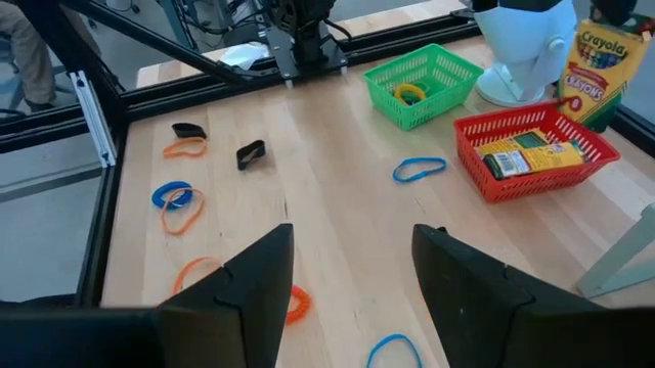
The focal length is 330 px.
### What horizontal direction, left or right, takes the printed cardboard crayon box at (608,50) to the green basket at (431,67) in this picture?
Left.

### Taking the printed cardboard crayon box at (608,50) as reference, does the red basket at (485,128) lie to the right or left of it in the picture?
Left.

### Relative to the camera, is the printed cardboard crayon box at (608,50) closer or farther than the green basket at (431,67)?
Closer.

